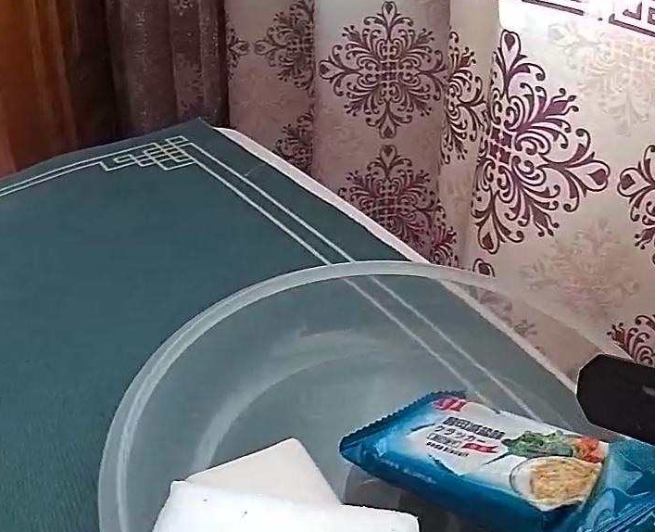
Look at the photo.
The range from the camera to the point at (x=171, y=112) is 83.7 cm.
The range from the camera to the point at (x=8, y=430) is 21.7 cm.
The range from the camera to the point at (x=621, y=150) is 31.2 cm.
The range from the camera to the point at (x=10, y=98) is 51.7 cm.
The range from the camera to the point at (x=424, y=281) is 26.8 cm.
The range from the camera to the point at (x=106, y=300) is 30.0 cm.
